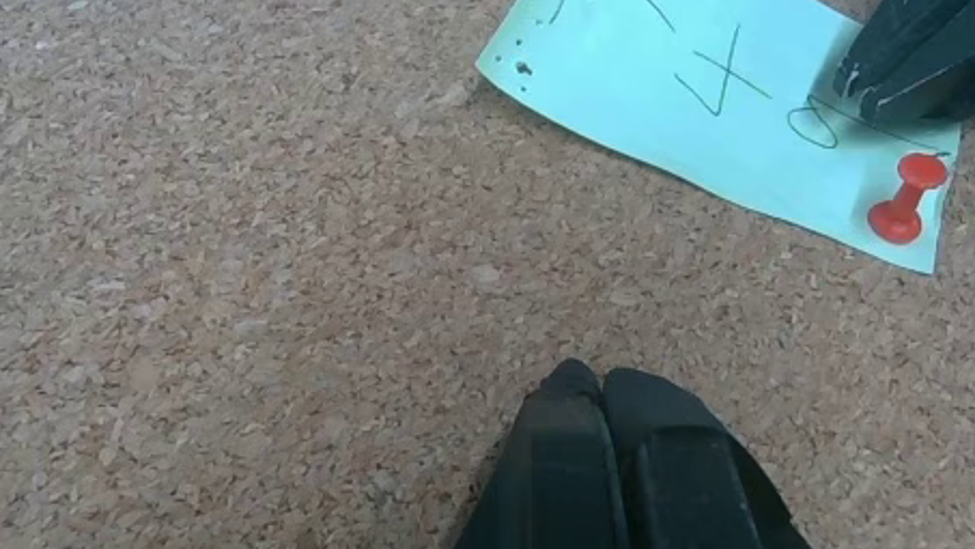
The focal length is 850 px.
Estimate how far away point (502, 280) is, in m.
0.117
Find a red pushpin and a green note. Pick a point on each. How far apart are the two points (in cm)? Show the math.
Red pushpin: at (892, 218), depth: about 12.7 cm
Green note: at (653, 39), depth: about 14.5 cm
Offset in the image plane: about 4.7 cm
Depth offset = 14.5 - 12.7 = 1.8 cm
Straight-line distance = sqrt(offset in the image plane^2 + depth offset^2) = sqrt(4.7^2 + 1.8^2) = 5.0 cm
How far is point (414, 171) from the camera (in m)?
0.126
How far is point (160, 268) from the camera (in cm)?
11.2
